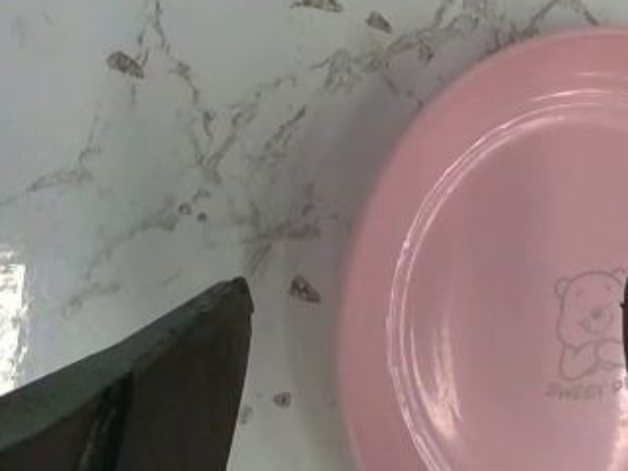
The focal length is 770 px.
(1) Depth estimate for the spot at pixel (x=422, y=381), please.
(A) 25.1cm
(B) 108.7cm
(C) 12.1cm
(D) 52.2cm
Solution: A
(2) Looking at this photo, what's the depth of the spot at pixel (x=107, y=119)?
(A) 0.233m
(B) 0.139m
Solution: A
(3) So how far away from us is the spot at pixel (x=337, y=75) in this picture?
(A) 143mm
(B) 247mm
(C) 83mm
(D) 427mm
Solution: B
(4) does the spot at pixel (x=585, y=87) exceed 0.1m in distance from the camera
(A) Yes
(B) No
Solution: A
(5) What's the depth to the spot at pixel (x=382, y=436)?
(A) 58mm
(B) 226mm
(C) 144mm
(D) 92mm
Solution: B
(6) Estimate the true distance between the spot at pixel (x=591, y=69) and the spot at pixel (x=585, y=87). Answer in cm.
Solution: 1.3cm
